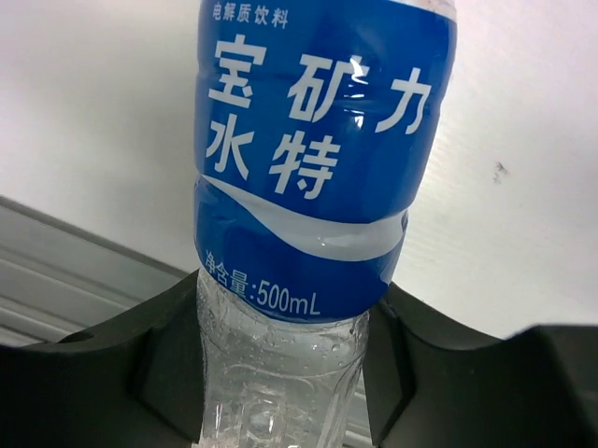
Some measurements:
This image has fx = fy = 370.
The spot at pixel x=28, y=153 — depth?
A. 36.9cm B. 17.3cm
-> B
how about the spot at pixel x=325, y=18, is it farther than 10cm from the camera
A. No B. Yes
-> A
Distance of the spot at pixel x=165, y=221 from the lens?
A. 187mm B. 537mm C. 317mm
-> A
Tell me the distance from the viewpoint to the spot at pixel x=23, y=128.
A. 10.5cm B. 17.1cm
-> B
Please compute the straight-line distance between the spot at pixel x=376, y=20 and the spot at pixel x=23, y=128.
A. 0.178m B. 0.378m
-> A
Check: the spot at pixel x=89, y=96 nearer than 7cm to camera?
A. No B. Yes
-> A
